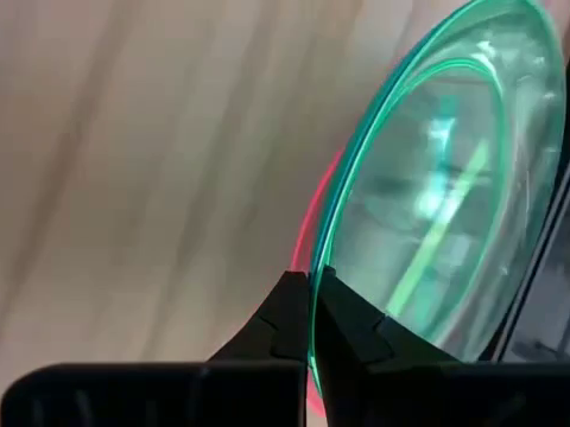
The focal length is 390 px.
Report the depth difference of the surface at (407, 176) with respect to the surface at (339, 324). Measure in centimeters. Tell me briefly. By about 7.8 centimetres.
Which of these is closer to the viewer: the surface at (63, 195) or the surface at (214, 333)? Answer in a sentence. It's the surface at (63, 195).
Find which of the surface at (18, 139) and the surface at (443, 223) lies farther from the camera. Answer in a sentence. The surface at (443, 223) is the farther one.
